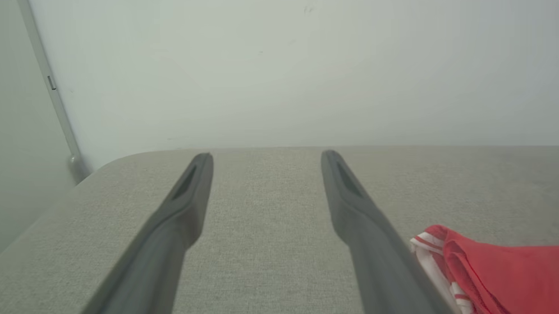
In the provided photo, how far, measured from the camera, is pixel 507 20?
598 millimetres

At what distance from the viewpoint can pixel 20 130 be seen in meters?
0.61

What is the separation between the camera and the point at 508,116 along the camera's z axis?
71.0 cm

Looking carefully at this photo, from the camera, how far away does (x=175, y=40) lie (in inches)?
25.19

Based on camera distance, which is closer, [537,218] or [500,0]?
[537,218]

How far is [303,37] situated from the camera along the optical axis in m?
0.63

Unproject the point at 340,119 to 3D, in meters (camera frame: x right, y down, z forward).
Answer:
(0.161, -0.100, 0.718)

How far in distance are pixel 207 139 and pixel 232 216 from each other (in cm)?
45.7

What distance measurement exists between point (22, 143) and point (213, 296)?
0.67 m

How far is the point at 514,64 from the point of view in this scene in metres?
0.65

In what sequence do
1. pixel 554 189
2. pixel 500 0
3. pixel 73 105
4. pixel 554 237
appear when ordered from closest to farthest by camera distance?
pixel 554 237
pixel 554 189
pixel 500 0
pixel 73 105

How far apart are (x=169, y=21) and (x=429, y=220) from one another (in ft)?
2.14

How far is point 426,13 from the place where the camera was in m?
0.60

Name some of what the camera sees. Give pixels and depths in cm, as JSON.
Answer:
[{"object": "jersey", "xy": [528, 283], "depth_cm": 22.0}, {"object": "white wall", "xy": [314, 48], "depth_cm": 63.9}]

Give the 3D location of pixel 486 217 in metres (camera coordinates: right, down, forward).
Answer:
(0.250, 0.074, 0.329)

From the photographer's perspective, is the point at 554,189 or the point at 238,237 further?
the point at 554,189

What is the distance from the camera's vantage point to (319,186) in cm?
39.8

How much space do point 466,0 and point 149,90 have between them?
0.79 meters
